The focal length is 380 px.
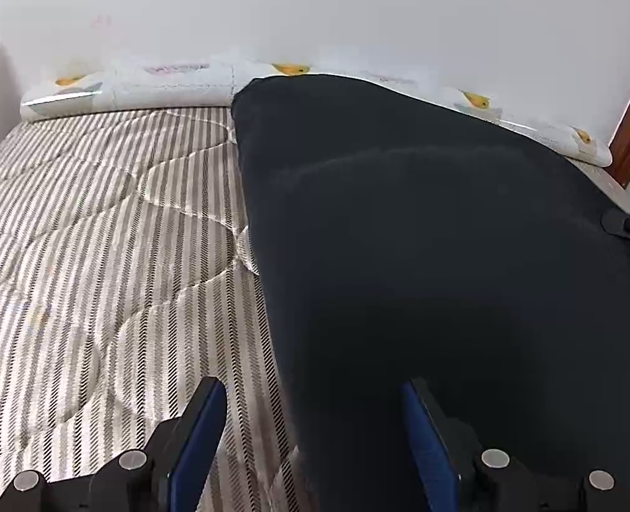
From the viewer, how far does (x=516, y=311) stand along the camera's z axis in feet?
0.52

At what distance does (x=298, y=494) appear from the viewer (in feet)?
0.44

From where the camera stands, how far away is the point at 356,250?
0.569 feet

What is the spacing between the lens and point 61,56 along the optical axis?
316 mm

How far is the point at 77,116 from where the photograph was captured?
0.33 m

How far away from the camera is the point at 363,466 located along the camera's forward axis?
0.357 ft

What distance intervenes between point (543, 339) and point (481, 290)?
0.124 ft

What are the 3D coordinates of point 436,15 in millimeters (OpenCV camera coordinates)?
(146, -297, 385)

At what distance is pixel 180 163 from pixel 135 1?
0.707 feet

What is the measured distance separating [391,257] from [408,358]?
0.05 meters

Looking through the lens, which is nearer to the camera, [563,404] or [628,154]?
[563,404]

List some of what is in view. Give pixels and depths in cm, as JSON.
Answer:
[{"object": "striped mattress", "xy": [71, 291], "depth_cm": 18.5}]

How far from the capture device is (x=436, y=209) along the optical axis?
19.8 cm

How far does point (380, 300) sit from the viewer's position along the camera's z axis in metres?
0.15

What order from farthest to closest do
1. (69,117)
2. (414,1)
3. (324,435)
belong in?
1. (414,1)
2. (69,117)
3. (324,435)

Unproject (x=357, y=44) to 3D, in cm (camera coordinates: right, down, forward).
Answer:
(4.9, -24.8, 39.8)

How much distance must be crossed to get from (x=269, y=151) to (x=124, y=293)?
122mm

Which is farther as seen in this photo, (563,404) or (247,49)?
(247,49)
